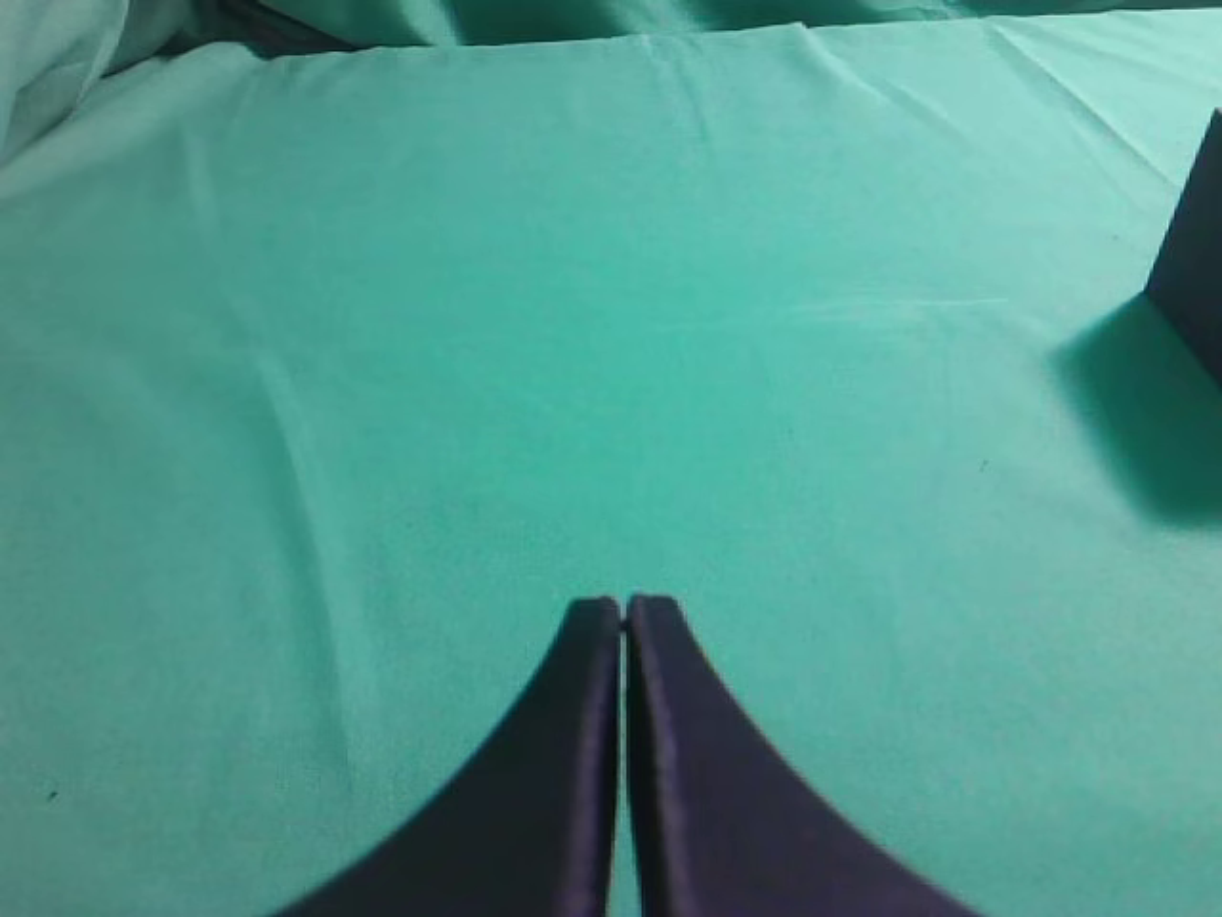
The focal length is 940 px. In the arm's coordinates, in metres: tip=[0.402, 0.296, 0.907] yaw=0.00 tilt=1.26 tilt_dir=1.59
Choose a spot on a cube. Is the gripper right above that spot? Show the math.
Cube: at (1198, 239)
Where the gripper would land: below the image
Offset right in the image ≈ 0.213 m
Offset up in the image ≈ 0.249 m
Image right, in the arm's axes = (cos(yaw), sin(yaw)) = (cos(0.00), sin(0.00)) = (1.000, 0.000)
Image up, in the arm's axes = (-sin(yaw), cos(yaw)) = (0.000, 1.000)
Move = offset right * image right + offset up * image up = 0.213 * (1.000, 0.000) + 0.249 * (0.000, 1.000) = (0.213, 0.249) m
Target = tip + move = (0.402, 0.296) + (0.213, 0.249) = (0.615, 0.545) m
Distance to move = sqrt(0.213^2 + 0.249^2) = 0.328 m
Lined up (within 0.02 m)? 0.328 >= 0.02, so no
